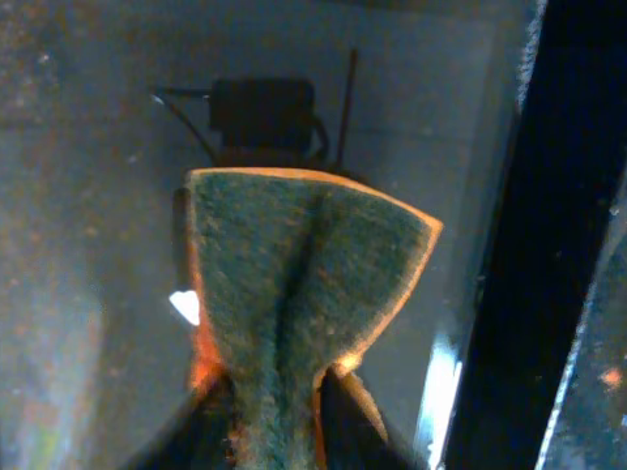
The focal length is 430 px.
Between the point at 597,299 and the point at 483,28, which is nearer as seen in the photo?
the point at 483,28

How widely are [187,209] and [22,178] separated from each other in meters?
0.048

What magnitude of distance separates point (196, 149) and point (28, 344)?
0.276 feet

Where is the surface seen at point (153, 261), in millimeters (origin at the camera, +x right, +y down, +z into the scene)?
(-49, 8, 127)

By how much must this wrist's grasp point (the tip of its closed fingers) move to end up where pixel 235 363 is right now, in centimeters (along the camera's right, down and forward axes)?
(-0.9, -0.5, 0.0)

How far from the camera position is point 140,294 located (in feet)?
0.424

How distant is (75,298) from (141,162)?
0.049m

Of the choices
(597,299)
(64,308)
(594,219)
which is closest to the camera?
(594,219)

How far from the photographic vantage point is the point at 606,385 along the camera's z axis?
0.161 m

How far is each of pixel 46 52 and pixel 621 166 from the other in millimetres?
145

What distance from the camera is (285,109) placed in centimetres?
12.0

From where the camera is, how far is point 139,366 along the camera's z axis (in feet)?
0.446

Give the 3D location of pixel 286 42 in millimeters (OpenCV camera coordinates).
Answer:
(-8, -53, 115)

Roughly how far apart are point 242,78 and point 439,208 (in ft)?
0.230

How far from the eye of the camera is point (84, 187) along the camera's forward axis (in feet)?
0.388

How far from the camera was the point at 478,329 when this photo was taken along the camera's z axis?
5.69 inches

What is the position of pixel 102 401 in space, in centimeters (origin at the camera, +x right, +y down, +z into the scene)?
(-7.2, 5.7, 13.8)

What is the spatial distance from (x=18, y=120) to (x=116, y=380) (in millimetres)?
86

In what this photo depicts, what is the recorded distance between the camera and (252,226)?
0.100m

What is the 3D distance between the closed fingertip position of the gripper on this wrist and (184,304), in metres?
0.051

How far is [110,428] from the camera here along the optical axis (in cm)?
14.1

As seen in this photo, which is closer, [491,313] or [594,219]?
[594,219]

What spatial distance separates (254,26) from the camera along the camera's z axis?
113 millimetres

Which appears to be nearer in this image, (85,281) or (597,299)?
(85,281)

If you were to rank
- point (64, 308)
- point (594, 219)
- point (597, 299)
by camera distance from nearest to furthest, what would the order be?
point (594, 219), point (64, 308), point (597, 299)

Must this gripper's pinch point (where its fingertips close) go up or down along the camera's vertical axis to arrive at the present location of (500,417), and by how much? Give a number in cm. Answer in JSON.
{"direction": "down", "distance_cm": 2.2}

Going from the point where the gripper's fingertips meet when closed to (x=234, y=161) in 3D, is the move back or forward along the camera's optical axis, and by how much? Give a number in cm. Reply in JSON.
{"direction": "forward", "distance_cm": 2.7}
